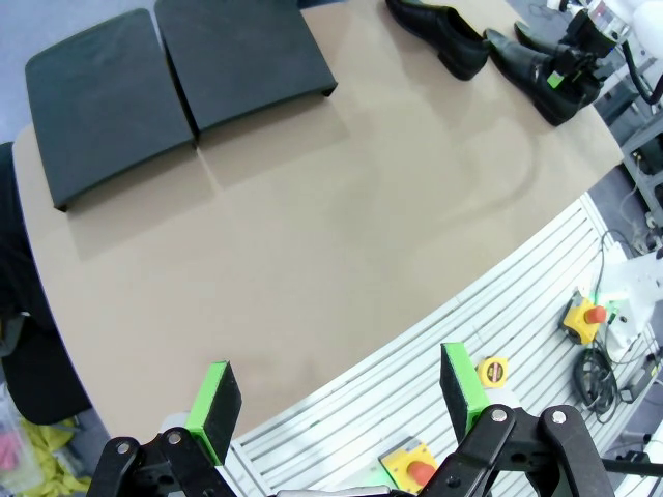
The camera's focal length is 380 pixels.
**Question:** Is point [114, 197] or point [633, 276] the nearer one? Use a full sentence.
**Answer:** Comparing how far point [114, 197] and point [633, 276] are from the camera, the nearer is point [114, 197].

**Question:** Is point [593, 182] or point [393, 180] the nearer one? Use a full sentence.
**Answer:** Comparing how far point [593, 182] and point [393, 180] are from the camera, the nearer is point [393, 180].

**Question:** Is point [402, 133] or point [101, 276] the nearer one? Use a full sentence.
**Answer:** Comparing how far point [402, 133] and point [101, 276] are from the camera, the nearer is point [101, 276].

